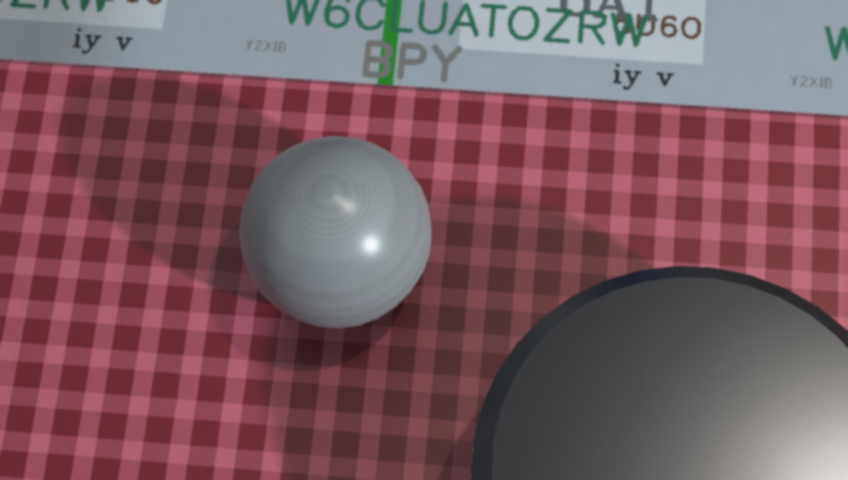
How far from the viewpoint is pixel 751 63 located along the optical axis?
138.6cm

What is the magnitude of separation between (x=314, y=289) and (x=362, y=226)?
1.6cm

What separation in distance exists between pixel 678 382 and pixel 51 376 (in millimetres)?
135

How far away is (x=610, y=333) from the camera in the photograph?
383 millimetres

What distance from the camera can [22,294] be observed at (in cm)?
42.8

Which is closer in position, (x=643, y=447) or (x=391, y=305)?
(x=643, y=447)

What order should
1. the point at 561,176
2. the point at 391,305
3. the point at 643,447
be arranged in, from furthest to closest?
the point at 561,176, the point at 391,305, the point at 643,447

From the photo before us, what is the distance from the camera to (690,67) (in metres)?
1.386

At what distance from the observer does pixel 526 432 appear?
0.376 meters

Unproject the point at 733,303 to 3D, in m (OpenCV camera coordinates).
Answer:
(0.060, 0.012, 0.385)

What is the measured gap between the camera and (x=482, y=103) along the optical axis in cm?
44.3

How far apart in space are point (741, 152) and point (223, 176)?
0.115 m

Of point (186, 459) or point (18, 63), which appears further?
point (18, 63)

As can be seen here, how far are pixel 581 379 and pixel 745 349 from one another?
0.032m

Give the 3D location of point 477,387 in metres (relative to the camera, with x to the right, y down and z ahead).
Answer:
(0.011, 0.031, 0.417)

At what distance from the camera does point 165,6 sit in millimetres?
1419

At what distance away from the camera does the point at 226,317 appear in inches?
16.73
